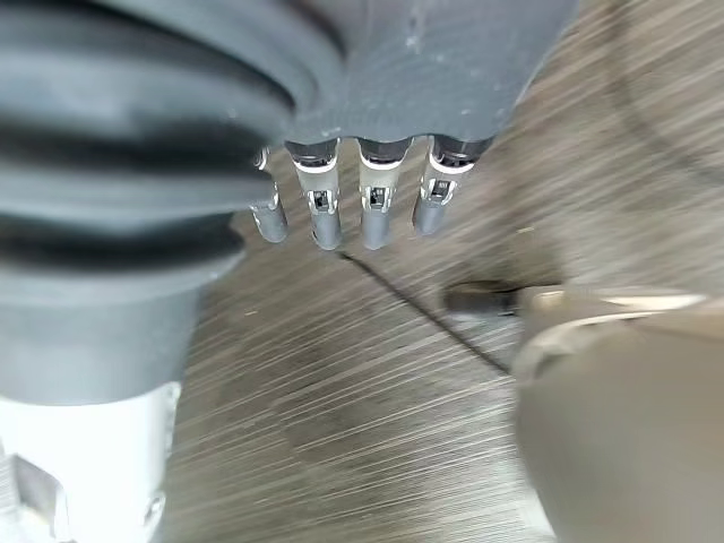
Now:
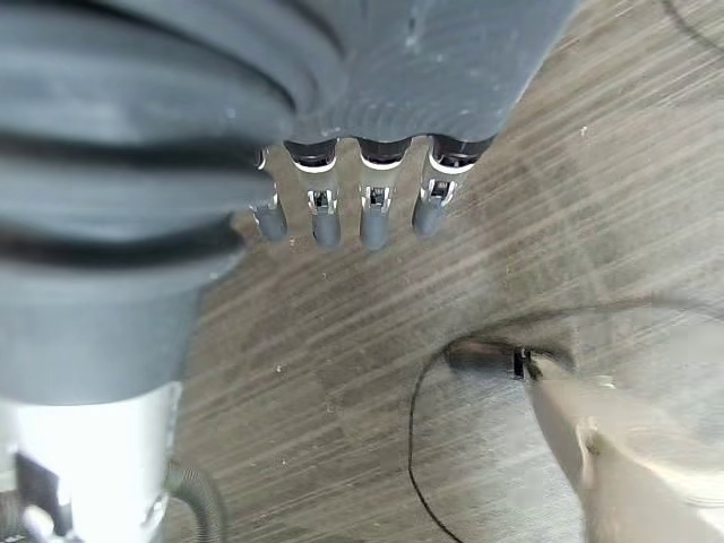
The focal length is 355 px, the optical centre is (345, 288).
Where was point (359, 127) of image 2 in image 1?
on the gripper
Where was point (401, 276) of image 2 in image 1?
[356, 352]
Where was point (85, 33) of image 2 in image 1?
on the gripper
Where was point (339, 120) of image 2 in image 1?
on the gripper
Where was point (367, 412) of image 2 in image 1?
[329, 467]
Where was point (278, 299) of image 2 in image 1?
[245, 364]
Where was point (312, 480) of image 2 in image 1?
[285, 517]
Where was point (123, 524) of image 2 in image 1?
on the gripper
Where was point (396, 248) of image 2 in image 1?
[351, 325]
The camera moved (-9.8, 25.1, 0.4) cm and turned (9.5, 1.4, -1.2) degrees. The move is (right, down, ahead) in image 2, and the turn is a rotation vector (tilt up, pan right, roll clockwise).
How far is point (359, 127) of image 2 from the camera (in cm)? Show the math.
Same point in image 1: it moves with the camera, so can't triangulate
Depth ≈ 8.7 cm
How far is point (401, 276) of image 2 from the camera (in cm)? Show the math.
Same point in image 1: (356, 352)
Lens distortion: small
Corrected for the turn = (356, 352) rotated by (-9.5, -1.4, 1.2) degrees = (346, 415)
Disparity in y = 415 - 276 = 139 px
Pixels from centre = 415 - 288 = 127 px
Depth = (focal length × move down - pixels from centre × move ahead) / disparity = (355 × 25.1 - 127 × 0.4) / 139 = (8910.5 - 50.8) / 139 = 8859.7 / 139 = 63.7 cm
